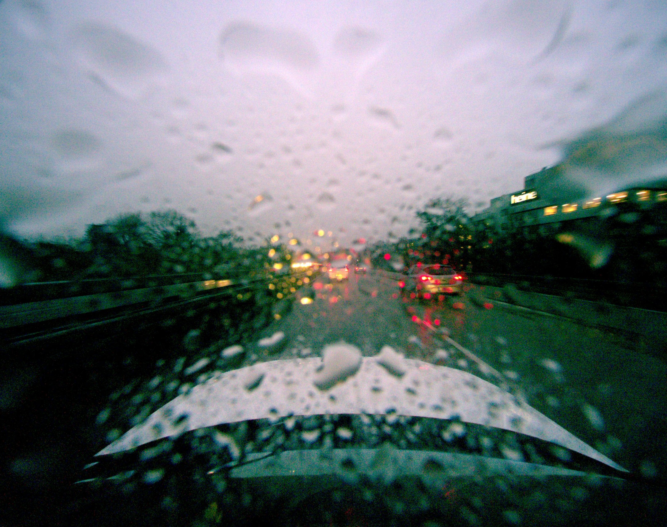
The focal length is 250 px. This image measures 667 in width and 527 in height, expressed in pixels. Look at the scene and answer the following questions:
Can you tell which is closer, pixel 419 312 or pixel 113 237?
pixel 419 312

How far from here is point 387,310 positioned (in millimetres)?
8063

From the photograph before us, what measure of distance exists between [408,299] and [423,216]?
20919mm

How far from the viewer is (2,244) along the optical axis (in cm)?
3858

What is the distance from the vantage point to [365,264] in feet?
120

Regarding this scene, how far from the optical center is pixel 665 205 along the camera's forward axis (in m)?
23.7

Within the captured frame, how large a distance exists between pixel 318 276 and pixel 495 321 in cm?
1525

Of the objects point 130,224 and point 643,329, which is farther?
point 130,224

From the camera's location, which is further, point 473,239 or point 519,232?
point 519,232

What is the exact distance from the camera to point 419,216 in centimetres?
2867

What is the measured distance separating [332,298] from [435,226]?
53.6ft

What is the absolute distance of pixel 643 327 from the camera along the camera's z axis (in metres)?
5.65

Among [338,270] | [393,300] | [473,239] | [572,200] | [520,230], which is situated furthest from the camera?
[572,200]

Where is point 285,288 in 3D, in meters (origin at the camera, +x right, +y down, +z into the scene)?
(-3.03, 1.49, 14.42)

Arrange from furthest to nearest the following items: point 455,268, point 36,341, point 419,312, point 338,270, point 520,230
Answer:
point 520,230 → point 338,270 → point 419,312 → point 455,268 → point 36,341

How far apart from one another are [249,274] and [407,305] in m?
5.60

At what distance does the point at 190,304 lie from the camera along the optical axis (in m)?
4.77

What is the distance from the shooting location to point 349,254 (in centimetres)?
2031

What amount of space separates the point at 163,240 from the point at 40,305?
6723 centimetres

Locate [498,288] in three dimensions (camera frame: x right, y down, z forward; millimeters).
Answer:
(9001, 1473, 14057)

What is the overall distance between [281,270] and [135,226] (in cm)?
5271

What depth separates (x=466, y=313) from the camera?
8805mm

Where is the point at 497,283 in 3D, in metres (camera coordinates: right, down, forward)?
(10.27, 1.39, 16.13)
